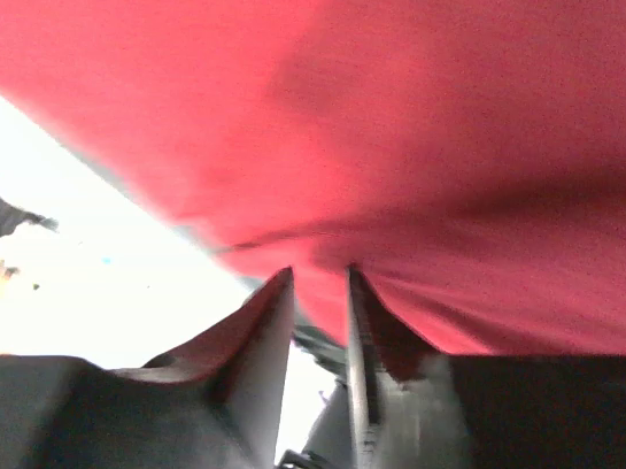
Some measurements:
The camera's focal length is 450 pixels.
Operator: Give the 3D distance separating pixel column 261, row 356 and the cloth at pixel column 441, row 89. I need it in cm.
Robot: 6.4 centimetres
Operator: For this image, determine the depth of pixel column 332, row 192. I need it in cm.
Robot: 12.6 centimetres
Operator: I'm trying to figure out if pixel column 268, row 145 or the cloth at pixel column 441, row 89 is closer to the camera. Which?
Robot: the cloth at pixel column 441, row 89
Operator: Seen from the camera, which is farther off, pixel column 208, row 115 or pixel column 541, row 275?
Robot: pixel column 208, row 115
